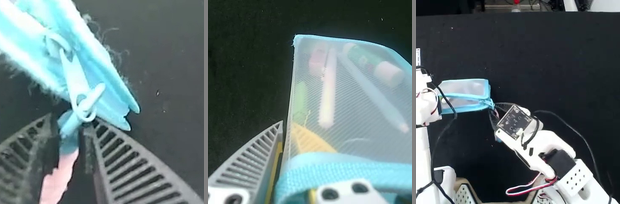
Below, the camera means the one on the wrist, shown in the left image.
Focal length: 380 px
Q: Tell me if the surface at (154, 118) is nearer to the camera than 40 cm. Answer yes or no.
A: yes
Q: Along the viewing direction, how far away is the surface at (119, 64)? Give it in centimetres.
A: 34 cm
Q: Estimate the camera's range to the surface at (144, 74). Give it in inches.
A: 14 in
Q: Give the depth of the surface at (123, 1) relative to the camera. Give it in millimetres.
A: 401 mm
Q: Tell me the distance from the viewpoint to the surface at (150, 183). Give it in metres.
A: 0.10 m
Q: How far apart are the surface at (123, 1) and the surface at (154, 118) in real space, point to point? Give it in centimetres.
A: 15 cm
